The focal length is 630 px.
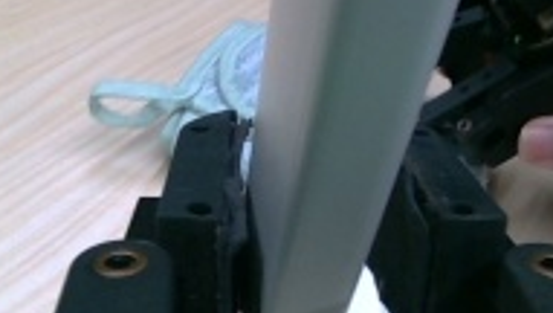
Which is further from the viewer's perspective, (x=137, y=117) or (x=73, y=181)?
(x=137, y=117)

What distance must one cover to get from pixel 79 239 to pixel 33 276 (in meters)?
0.025

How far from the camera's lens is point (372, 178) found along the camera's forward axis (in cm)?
6.3

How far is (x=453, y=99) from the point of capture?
0.250 m

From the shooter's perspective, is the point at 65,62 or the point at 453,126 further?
the point at 65,62

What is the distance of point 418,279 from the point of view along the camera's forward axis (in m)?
0.082

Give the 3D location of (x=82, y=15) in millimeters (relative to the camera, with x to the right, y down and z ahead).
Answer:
(-120, -87, 382)

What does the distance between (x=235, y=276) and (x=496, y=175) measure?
0.953 feet

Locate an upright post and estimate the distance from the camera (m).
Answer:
(363, 7), 0.051 m

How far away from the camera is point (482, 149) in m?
0.252

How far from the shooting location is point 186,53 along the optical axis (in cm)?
37.4

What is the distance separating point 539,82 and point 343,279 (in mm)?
190

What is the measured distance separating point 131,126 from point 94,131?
1.9 cm

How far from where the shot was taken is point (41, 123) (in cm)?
31.0

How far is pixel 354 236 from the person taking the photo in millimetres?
68

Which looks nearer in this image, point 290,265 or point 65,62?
point 290,265

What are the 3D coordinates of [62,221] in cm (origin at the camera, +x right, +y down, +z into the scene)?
(-9.3, 2.8, 26.9)

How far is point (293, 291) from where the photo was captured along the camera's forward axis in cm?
7.4
